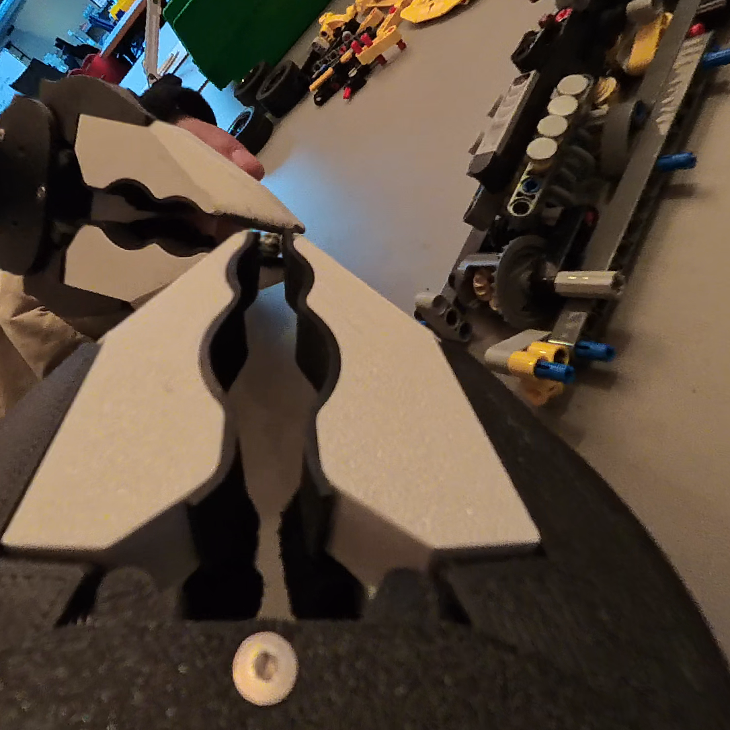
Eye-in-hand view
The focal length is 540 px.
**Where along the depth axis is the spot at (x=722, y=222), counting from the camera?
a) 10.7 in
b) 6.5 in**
b

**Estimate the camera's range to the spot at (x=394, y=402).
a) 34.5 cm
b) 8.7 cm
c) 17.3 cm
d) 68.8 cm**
b

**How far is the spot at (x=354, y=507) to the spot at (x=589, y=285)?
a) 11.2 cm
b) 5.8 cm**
a

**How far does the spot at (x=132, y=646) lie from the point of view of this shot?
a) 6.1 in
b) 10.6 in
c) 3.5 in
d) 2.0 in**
d

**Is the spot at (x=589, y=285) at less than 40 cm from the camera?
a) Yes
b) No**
a

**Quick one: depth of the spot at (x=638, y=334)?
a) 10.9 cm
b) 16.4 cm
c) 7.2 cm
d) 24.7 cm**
b

